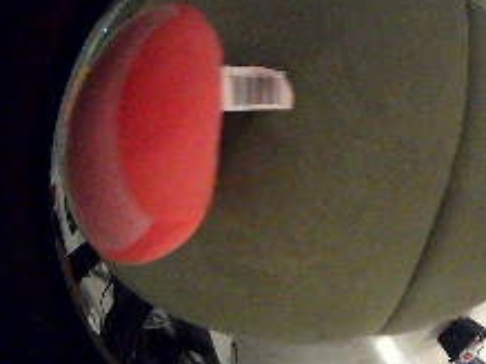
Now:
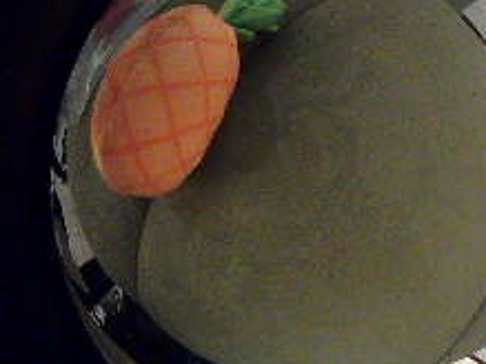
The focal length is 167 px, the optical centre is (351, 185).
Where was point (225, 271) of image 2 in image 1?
moved
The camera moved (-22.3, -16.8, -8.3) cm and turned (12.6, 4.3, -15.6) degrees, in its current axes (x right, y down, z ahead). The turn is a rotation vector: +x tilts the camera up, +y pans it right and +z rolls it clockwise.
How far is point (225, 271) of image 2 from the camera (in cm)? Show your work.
In image 1: it moved, so can't triangulate
Depth by eye: about 10.0 cm
